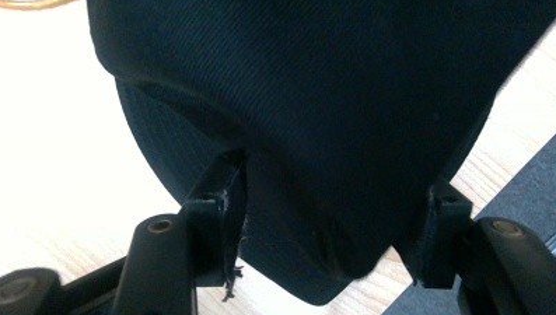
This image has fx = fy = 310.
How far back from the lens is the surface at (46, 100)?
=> 20.3 cm
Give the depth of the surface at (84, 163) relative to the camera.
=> 20.8 cm
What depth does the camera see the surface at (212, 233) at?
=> 7.6 cm
